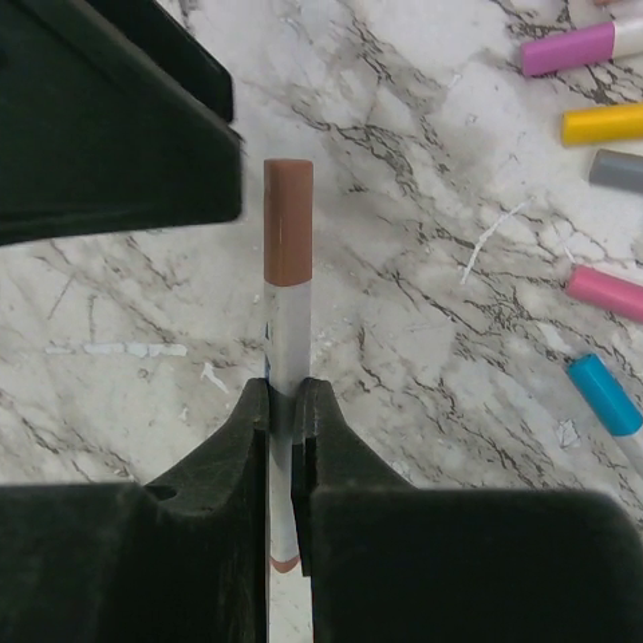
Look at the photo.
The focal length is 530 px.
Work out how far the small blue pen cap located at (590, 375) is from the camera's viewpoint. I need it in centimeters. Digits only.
19.3
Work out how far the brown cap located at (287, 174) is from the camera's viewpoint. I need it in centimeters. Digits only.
12.5
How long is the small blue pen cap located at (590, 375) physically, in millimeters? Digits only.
32
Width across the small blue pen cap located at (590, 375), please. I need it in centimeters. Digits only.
1.2
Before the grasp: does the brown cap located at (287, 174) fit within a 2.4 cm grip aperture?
Yes
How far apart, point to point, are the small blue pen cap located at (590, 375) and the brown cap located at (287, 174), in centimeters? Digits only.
13.9
